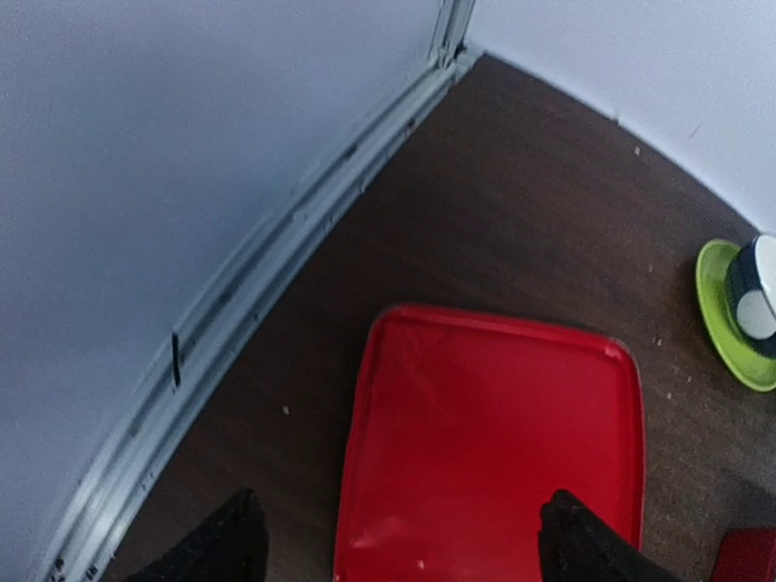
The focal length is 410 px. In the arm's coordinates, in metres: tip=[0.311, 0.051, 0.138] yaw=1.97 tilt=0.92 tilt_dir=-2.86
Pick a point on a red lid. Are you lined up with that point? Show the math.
Red lid: at (486, 412)
Where the gripper would land if it went straight down: (366, 508)
Error right in the picture ≈ 0.070 m
Error up in the picture ≈ 0.055 m
Picture right, in the arm's axes = (cos(yaw), sin(yaw)) = (cos(1.97), sin(1.97)) = (-0.389, 0.921)
Picture up, in the arm's axes = (-sin(yaw), cos(yaw)) = (-0.921, -0.389)
Move = error right × picture right + error up × picture up = 0.070 × (-0.389, 0.921) + 0.055 × (-0.921, -0.389) = (-0.078, 0.043) m
Target = tip + move = (0.311, 0.051) + (-0.078, 0.043) = (0.233, 0.094) m
Length of the move = √((-0.078)² + 0.043²) = 0.089 m
Lined up (within 0.02 m)? 0.089 ≥ 0.02, so no
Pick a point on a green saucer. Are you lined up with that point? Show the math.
Green saucer: at (734, 344)
Where the gripper would land if it went straight down: (366, 508)
Error right in the picture ≈ 0.318 m
Error up in the picture ≈ 0.103 m
Picture right, in the arm's axes = (cos(yaw), sin(yaw)) = (cos(1.97), sin(1.97)) = (-0.389, 0.921)
Picture up, in the arm's axes = (-sin(yaw), cos(yaw)) = (-0.921, -0.389)
Move = error right × picture right + error up × picture up = 0.318 × (-0.389, 0.921) + 0.103 × (-0.921, -0.389) = (-0.219, 0.253) m
Target = tip + move = (0.311, 0.051) + (-0.219, 0.253) = (0.092, 0.304) m
Length of the move = √((-0.219)² + 0.253²) = 0.335 m
Lined up (within 0.02 m)? 0.335 ≥ 0.02, so no
